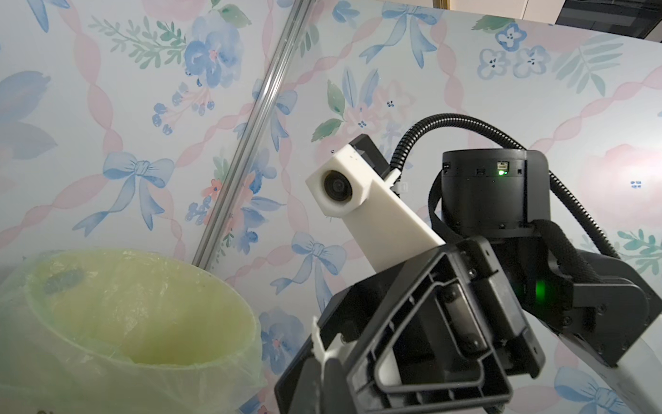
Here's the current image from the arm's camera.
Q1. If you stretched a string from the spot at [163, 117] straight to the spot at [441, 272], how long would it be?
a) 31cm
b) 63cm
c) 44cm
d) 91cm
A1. b

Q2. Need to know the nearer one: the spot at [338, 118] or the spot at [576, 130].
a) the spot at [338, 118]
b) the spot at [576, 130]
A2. b

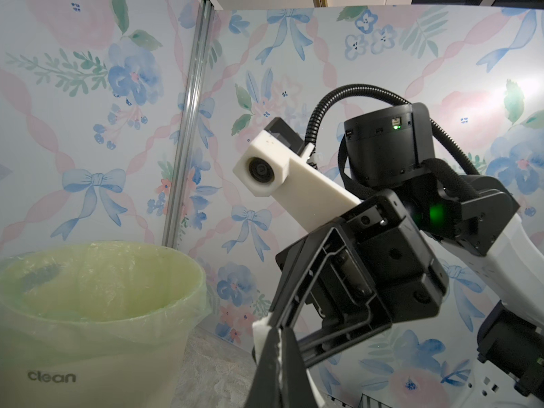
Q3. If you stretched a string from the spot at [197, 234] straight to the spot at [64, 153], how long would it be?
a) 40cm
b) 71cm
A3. a

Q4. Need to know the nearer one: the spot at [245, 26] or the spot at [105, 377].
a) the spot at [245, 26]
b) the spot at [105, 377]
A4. b

